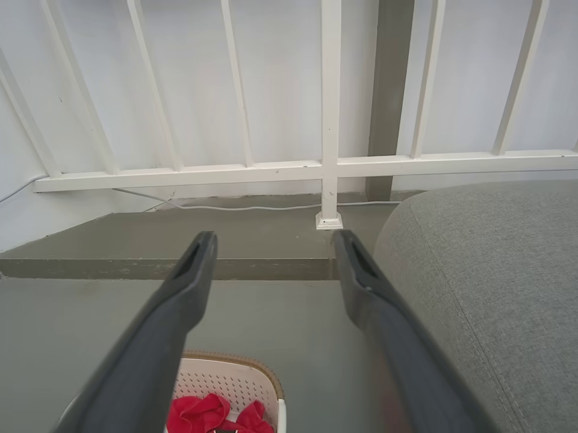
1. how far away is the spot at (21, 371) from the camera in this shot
around 568 mm
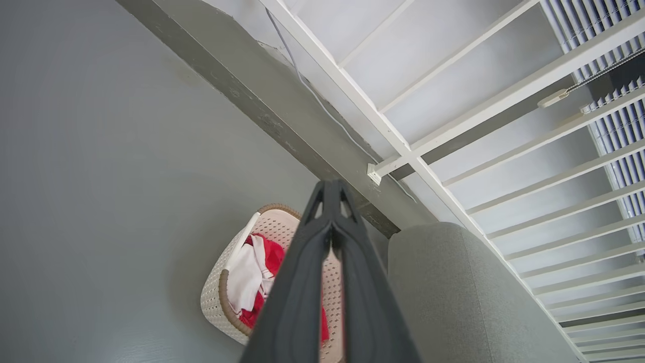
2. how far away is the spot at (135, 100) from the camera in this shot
around 522 mm
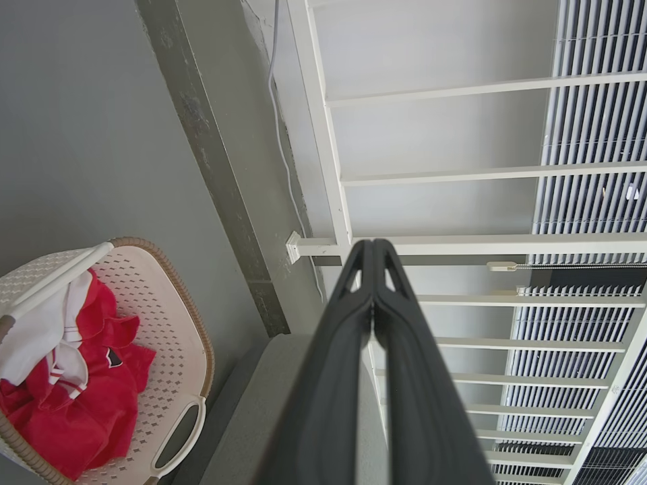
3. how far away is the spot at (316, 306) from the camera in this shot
around 1203 mm
